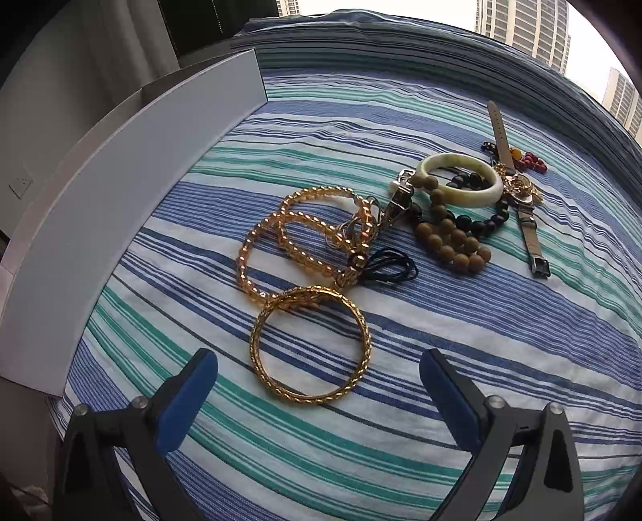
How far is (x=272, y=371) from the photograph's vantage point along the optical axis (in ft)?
0.423

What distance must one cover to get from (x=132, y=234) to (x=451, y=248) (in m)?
0.279

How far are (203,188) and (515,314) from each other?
0.284m

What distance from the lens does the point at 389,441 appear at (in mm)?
103

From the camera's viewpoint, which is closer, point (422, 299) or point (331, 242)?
point (422, 299)

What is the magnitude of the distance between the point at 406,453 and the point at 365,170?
0.209 metres

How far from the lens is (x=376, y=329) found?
0.133 metres

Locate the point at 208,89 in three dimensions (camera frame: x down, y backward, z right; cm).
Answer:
(-21.5, -20.0, -12.6)

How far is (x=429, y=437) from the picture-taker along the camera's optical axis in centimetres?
10.1

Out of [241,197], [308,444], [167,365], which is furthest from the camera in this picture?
[241,197]

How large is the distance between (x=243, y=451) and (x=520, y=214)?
0.268 m

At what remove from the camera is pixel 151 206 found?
206 millimetres

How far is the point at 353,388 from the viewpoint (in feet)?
0.394

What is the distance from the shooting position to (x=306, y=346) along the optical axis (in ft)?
0.438

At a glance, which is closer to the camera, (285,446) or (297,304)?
(285,446)

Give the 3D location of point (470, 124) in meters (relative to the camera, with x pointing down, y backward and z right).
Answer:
(-0.201, -0.231, 0.200)

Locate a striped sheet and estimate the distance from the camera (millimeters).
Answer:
(488, 340), 119 millimeters

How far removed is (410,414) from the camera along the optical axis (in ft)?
0.357
